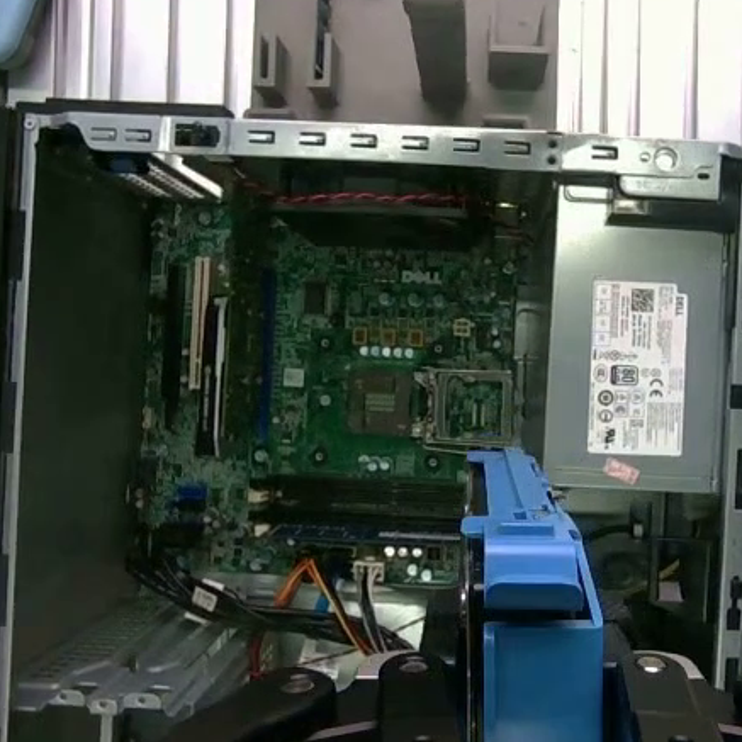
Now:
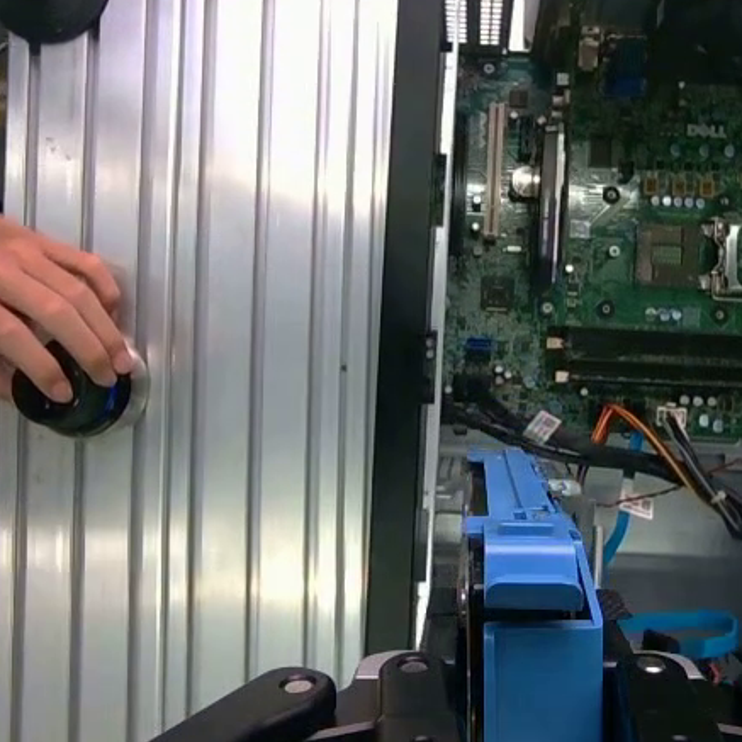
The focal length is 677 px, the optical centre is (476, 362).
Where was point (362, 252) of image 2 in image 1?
hidden
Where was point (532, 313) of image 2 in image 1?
[246, 460]
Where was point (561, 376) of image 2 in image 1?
[260, 529]
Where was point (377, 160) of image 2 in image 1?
hidden
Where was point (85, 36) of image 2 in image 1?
out of view
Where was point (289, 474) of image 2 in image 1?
hidden
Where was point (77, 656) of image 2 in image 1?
out of view
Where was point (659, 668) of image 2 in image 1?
on the gripper
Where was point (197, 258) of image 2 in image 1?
out of view
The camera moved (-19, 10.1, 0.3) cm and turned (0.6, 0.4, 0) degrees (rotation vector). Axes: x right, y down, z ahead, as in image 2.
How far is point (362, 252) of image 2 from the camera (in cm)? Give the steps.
Match in image 1: hidden, so can't triangulate
Depth by eye ≈ 45.8 cm
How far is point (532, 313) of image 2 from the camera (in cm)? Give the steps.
Match in image 1: (246, 460)
Lens distortion: small
With the camera's turn undone = (246, 460) rotated by (-0.6, -0.4, 0) degrees = (240, 467)
Parallax in x = 240 - 532 = -292 px
Pixels from centre = 240 - 476 = -236 px
Depth = (focal length * move right - pixels from centre * move ahead) / parallax = (677 * (-19) - (-236) * 0.3) / (-292) = (-12863 - (-70.8)) / (-292) = -12792.2 / (-292) = 43.8 cm
